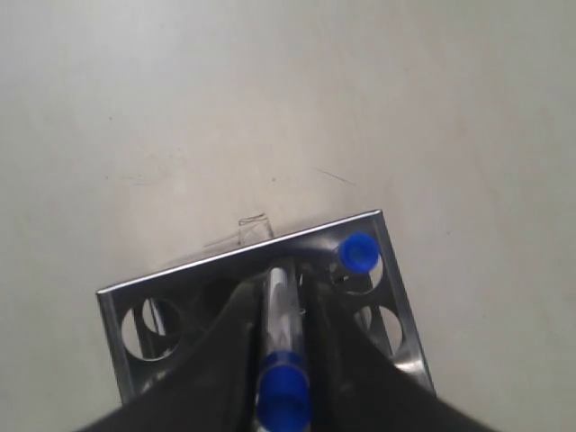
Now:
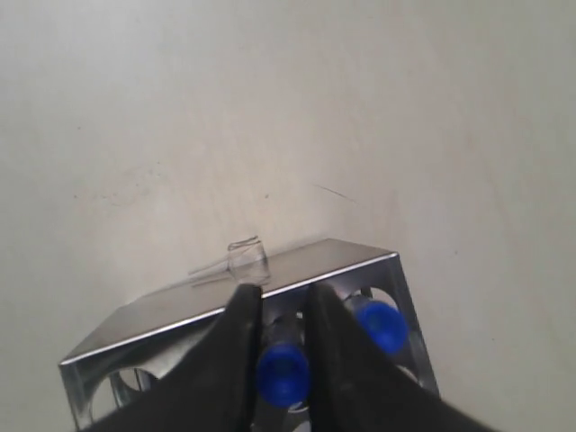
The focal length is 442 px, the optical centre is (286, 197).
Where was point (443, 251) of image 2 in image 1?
[435, 232]
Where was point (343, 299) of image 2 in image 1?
[332, 249]
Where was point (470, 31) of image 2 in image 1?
[459, 34]
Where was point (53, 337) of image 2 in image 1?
[84, 299]
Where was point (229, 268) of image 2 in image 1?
[239, 242]
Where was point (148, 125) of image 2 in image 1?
[170, 116]
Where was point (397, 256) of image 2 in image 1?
[380, 212]
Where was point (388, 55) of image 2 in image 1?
[384, 55]
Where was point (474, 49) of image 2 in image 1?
[464, 50]
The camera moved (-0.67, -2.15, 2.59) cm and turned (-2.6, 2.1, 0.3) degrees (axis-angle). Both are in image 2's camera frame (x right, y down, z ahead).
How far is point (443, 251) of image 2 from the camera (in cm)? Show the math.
Same point in image 1: (435, 232)
Lens distortion: small
Corrected for the turn = (435, 232) rotated by (2.6, -2.1, -0.3) degrees = (417, 211)
Parallax in y = 211 - 251 = -40 px
Pixels from centre = 211 - 197 = 14 px
Depth = (focal length × move down - pixels from centre × move ahead) / parallax = (442 × (-2.15) - 14 × 2.59) / (-40) = (-950.3 - 36.26) / (-40) = -986.56 / (-40) = 24.7 cm
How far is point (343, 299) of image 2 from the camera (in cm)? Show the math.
Same point in image 1: (332, 249)
Lens distortion: small
Corrected for the turn = (332, 249) rotated by (2.6, -2.1, -0.3) degrees = (316, 228)
Parallax in y = 228 - 299 = -71 px
Pixels from centre = 228 - 197 = 31 px
Depth = (focal length × move down - pixels from centre × move ahead) / parallax = (442 × (-2.15) - 31 × 2.59) / (-71) = (-950.3 - 80.29) / (-71) = -1030.59 / (-71) = 14.5 cm
